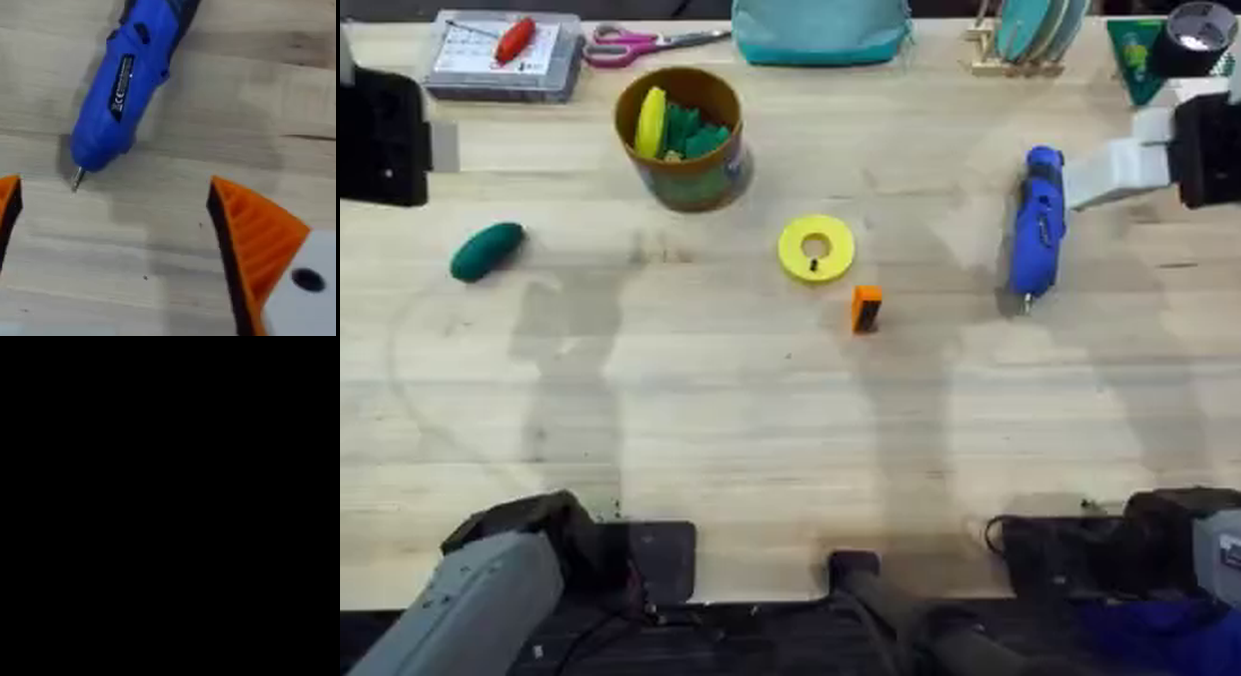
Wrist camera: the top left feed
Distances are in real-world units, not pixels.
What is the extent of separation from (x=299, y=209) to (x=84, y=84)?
22.0 centimetres

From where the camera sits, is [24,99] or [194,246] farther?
[194,246]

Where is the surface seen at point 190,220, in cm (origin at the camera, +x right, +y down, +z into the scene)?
(1.9, 4.8, 38.2)

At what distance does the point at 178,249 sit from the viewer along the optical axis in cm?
38.5

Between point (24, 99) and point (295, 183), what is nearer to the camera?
point (24, 99)

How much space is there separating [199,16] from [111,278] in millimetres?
244

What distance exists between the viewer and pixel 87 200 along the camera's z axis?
367 millimetres

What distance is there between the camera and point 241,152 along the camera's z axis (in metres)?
0.376

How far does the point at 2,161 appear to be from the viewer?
13.81 inches

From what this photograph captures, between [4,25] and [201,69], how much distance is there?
0.173 meters

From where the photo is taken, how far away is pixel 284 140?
1.244 ft

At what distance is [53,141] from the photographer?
35.4 cm

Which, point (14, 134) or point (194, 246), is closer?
point (14, 134)

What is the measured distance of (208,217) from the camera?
0.381 meters

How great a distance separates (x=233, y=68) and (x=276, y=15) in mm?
54

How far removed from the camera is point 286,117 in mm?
376

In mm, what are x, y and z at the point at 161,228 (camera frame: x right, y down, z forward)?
(-7, 54, 380)

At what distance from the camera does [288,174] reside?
1.265 feet

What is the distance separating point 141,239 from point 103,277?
0.168 feet

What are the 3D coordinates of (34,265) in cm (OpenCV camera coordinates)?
(-12.3, 9.0, 37.1)

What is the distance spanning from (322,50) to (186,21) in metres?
0.124
